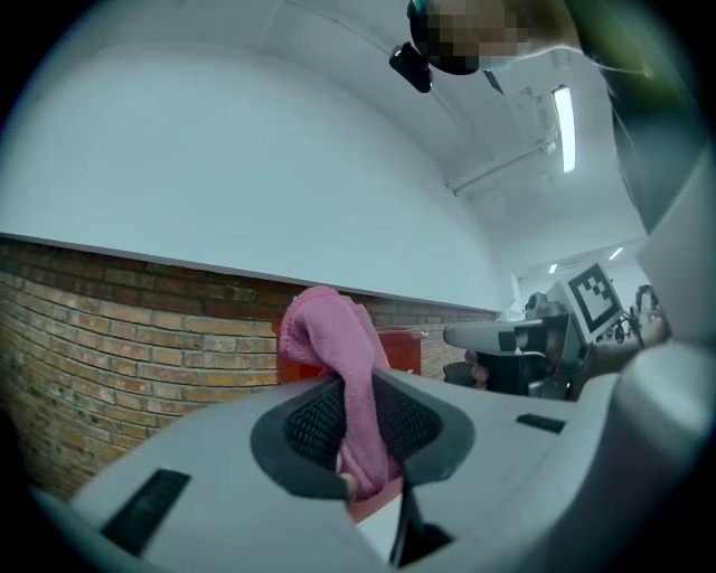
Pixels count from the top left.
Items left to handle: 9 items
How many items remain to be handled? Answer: There are 9 items left to handle.
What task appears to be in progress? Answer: The gripper appears to be picking up or moving a soft pink item.
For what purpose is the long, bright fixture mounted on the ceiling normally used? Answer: It is normally used to illuminate the room.
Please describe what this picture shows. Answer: A wide-angle view shows a dark gripper holding a piece of pink fabric in a room with a brick and white wall, with a person partly visible at the upper right and a black-and-white square marker at the right.
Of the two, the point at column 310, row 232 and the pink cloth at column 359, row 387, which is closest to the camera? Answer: The closer one is the pink cloth at column 359, row 387.
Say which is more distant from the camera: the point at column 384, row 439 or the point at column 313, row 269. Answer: The more distant is the point at column 313, row 269.
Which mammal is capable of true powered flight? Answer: The bat.
